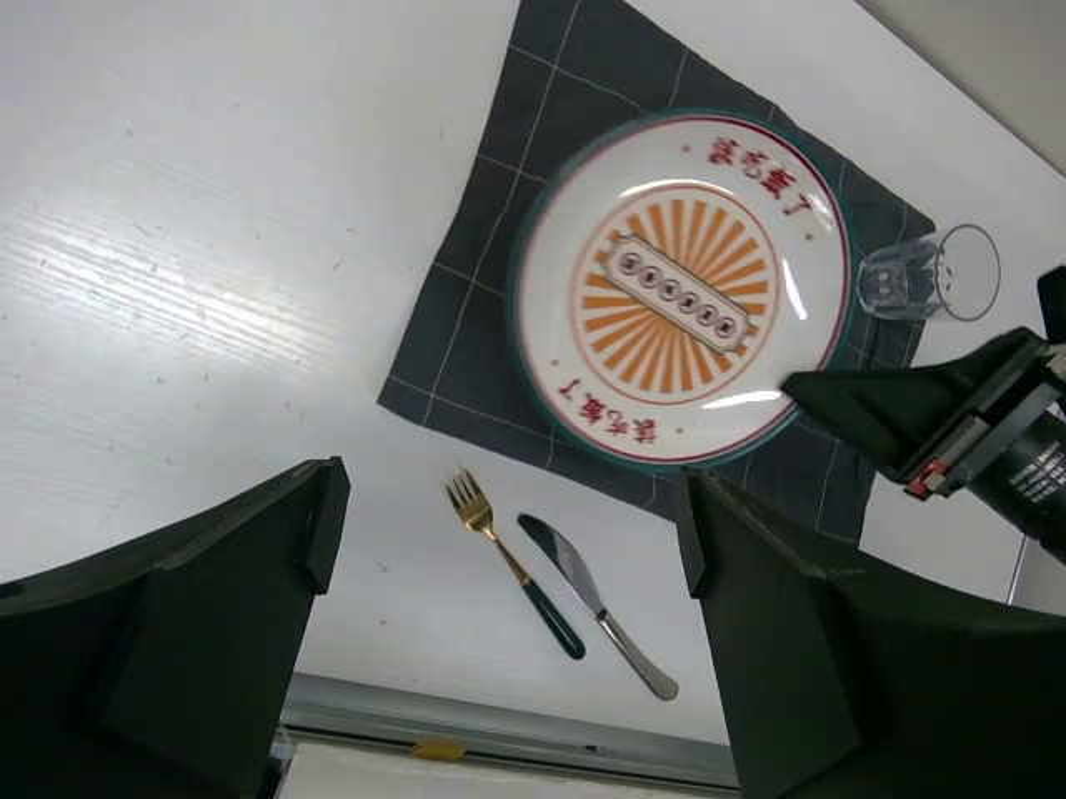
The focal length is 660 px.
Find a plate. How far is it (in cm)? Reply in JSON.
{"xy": [683, 265], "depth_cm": 36.7}
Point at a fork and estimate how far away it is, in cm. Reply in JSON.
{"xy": [468, 498], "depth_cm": 48.3}
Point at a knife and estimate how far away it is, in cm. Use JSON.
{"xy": [545, 536], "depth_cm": 51.0}
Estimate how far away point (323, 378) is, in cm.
44.1
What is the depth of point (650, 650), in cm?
55.7
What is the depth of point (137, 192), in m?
0.393
